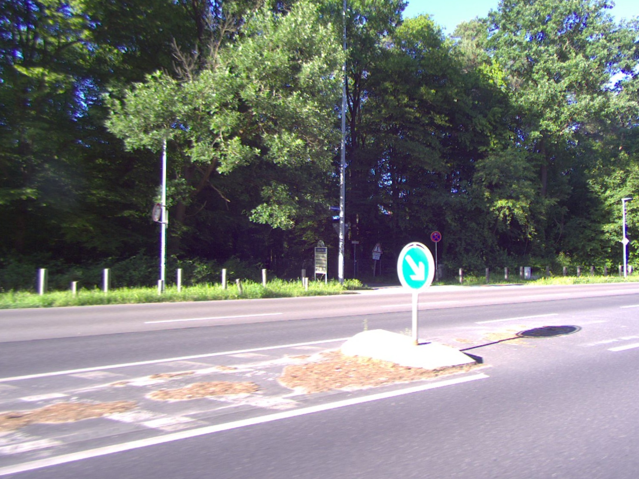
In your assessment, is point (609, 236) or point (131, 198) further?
point (609, 236)

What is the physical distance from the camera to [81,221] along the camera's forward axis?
16877mm

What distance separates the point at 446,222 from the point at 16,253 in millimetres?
24627

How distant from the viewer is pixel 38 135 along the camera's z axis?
15.8m

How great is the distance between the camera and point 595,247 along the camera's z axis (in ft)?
101

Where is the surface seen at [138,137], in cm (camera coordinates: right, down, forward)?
(-622, -339, 1491)

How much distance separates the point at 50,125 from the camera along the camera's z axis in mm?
16073

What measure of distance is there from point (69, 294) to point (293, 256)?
32174 mm

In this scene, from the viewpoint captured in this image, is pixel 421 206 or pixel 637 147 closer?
pixel 421 206

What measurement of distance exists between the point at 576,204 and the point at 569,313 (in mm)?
40129

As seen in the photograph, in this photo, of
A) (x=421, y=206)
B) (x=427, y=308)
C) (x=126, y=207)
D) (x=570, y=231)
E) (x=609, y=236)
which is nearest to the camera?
(x=427, y=308)

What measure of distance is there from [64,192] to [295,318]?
15112 mm

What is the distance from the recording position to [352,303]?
444 inches

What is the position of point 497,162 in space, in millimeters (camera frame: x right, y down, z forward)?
(11216, -4678, 26180)

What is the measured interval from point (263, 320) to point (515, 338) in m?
4.74

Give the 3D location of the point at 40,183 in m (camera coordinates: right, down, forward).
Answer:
(-11.25, -2.18, 17.62)

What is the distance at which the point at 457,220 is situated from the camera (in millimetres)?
26572

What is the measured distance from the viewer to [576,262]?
30634 mm

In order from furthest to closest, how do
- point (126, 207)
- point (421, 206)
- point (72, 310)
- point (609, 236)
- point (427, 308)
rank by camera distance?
point (609, 236) > point (421, 206) > point (126, 207) > point (427, 308) > point (72, 310)

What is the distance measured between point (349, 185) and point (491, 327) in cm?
2411

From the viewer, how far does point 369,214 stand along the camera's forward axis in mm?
27823

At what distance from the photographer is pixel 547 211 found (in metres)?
32.8
